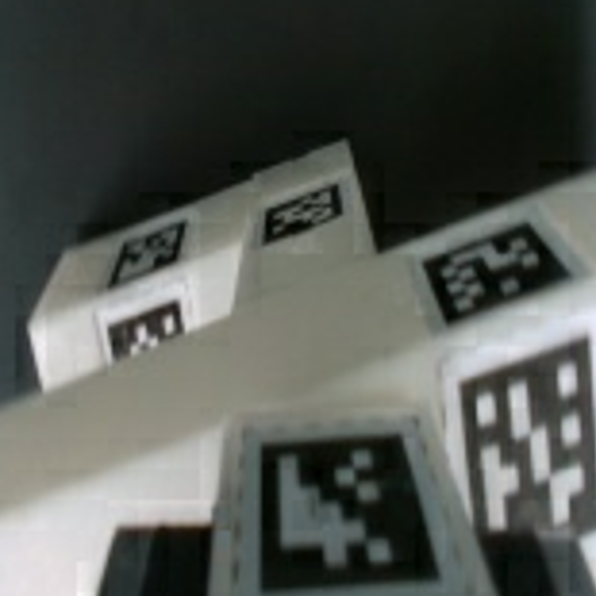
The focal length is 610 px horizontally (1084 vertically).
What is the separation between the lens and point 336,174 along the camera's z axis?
159 millimetres

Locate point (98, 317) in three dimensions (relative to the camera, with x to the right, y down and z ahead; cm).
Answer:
(-5.4, 0.3, 16.4)

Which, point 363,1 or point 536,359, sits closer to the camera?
point 536,359

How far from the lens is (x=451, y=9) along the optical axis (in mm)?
181

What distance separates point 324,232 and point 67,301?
2.95 inches

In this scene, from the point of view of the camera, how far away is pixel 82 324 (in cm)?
16.4

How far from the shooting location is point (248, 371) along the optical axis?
0.106 m

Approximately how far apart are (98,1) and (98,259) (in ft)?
0.145

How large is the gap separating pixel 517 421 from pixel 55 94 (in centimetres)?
14.7

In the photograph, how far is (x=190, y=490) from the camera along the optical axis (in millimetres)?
99

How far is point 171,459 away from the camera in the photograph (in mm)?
98

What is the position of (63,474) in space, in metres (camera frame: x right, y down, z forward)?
(-0.039, 0.016, 0.101)

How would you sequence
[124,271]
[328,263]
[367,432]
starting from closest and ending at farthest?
[367,432]
[328,263]
[124,271]

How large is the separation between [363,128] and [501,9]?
4.6 centimetres

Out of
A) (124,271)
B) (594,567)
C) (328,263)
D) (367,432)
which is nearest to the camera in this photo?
(367,432)

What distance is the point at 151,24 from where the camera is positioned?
18.1 centimetres

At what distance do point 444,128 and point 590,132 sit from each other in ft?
0.149

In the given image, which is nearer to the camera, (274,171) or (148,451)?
(148,451)

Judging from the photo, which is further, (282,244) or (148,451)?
(282,244)

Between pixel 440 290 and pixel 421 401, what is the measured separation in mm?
15

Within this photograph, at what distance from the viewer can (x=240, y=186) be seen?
0.185m

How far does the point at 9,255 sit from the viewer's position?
19.3 cm

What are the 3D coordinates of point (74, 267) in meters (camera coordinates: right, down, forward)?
(-0.063, -0.005, 0.173)
